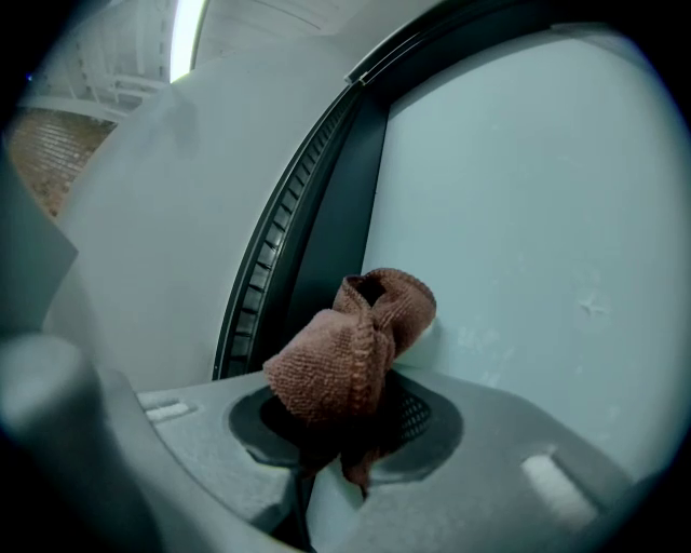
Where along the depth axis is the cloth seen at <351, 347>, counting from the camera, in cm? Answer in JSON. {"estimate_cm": 6.1}
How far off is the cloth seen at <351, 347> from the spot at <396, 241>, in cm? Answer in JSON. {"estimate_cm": 9.9}
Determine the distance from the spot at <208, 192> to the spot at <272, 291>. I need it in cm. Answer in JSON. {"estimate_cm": 15.6}
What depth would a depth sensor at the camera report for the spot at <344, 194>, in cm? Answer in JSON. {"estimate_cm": 15.3}
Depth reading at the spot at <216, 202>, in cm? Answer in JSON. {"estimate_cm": 14.9}
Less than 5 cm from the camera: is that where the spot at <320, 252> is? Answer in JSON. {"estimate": false}
